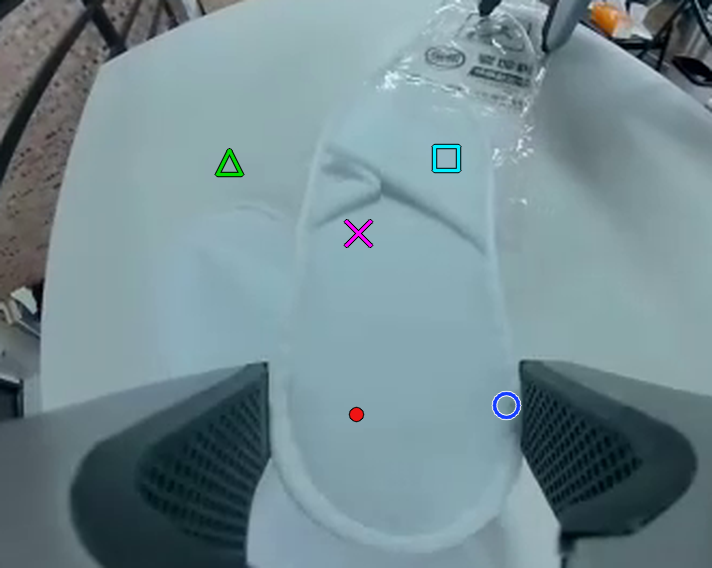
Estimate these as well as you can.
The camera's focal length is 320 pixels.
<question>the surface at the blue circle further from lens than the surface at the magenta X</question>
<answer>no</answer>
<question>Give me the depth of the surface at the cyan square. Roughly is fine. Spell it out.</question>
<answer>two hundred nine millimetres</answer>
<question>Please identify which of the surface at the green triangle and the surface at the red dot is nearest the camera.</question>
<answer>the surface at the red dot</answer>
